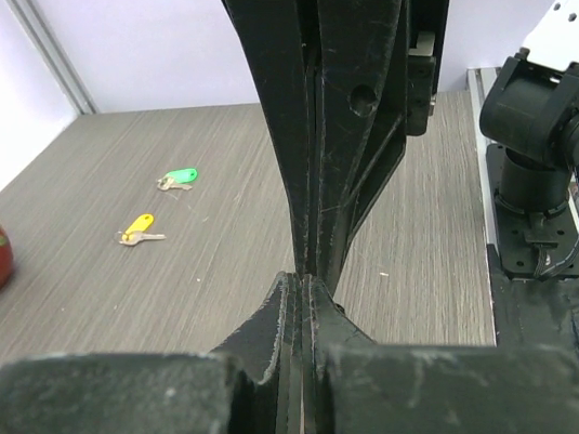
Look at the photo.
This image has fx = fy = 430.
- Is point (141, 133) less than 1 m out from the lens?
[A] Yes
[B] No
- [A] Yes
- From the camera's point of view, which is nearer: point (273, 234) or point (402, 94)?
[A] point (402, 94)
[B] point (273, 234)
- [A] point (402, 94)
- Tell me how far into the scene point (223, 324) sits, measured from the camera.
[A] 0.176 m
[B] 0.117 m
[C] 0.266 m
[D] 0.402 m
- [D] 0.402 m
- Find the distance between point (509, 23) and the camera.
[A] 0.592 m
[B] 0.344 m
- [A] 0.592 m
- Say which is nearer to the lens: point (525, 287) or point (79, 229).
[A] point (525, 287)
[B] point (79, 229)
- [A] point (525, 287)
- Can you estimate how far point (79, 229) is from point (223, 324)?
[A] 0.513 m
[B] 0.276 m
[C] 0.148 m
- [B] 0.276 m
